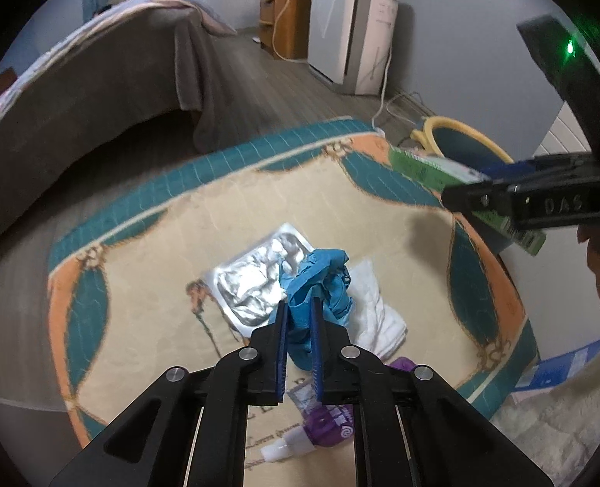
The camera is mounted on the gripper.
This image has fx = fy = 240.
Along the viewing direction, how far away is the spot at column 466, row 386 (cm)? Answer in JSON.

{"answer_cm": 14.4}

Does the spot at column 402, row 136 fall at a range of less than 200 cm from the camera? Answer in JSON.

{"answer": true}

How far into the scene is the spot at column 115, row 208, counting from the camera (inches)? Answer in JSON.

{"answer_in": 8.7}

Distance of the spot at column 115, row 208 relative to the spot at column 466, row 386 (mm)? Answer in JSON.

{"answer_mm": 417}

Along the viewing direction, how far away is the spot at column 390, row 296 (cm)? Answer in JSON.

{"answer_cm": 19.5}

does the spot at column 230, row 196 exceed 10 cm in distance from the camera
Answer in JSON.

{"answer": true}

